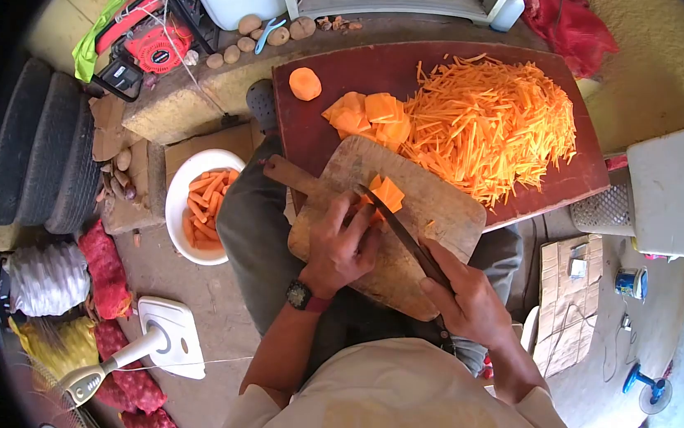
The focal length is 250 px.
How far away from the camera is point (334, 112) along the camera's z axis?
43.8 centimetres

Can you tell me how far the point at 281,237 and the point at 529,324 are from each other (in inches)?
39.65

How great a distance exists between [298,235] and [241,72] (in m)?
0.524

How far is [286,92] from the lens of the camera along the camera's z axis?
0.464 metres

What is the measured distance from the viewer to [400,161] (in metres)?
0.416

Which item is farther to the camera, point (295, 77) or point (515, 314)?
point (515, 314)

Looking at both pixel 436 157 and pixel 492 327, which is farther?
pixel 436 157

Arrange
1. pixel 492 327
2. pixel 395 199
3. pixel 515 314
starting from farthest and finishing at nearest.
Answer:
pixel 515 314 > pixel 395 199 > pixel 492 327

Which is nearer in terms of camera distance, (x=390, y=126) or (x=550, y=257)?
(x=390, y=126)

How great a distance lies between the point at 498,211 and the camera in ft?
1.400

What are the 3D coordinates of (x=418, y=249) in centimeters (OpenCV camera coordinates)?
(8.9, 4.1, 28.4)

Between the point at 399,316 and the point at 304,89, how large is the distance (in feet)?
1.498

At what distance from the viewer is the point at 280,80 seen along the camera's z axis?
1.518 ft

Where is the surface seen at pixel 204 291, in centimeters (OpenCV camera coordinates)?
(-55.9, 29.9, 87.1)

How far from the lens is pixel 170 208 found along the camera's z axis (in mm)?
736

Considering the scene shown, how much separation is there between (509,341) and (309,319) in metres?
0.290

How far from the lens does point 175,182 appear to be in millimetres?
738

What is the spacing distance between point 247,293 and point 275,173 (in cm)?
22.3

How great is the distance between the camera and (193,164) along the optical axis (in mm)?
753

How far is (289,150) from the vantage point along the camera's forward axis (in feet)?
1.471

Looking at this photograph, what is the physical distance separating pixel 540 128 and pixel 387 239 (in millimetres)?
377

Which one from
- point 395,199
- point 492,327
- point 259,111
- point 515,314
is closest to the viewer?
point 492,327

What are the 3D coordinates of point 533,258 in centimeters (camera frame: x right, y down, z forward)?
(79.7, 18.1, 82.2)
